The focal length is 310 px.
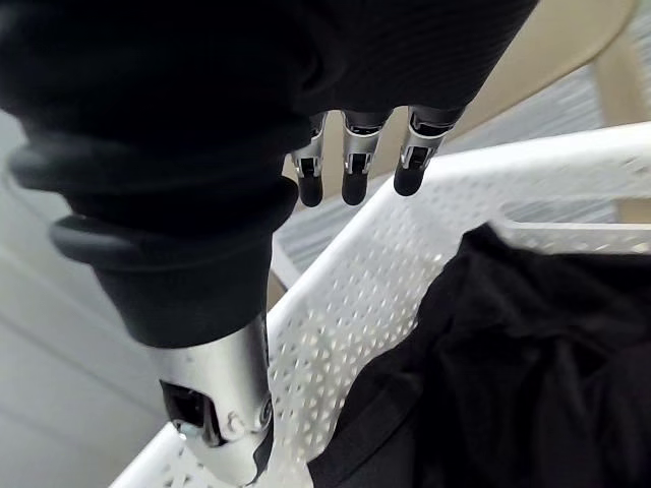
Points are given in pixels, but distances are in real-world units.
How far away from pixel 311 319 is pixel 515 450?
0.418 feet

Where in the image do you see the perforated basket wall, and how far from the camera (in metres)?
(376, 295), 0.243 metres

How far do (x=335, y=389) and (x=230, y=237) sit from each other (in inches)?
7.75

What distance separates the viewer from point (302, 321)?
0.208 metres

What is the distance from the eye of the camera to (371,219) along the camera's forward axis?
0.239m

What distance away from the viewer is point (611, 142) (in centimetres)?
14.1

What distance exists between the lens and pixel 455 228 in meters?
0.230

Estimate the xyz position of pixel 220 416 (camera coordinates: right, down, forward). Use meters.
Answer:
(-0.022, 0.037, 0.071)

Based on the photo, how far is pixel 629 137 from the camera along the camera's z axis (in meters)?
0.136

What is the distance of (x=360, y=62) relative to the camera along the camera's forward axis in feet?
0.182

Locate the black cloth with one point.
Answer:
(509, 347)

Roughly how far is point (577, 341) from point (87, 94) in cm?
21.4

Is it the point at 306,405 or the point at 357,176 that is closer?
the point at 357,176

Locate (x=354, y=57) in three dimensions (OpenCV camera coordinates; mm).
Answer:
(7, -34, 54)

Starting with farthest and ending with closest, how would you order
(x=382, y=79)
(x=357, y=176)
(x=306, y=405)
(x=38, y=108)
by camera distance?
(x=306, y=405), (x=357, y=176), (x=382, y=79), (x=38, y=108)

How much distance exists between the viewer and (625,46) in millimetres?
206

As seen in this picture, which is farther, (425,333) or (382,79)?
(425,333)

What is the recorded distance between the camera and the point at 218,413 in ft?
0.230

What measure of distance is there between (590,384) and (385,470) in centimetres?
11.3
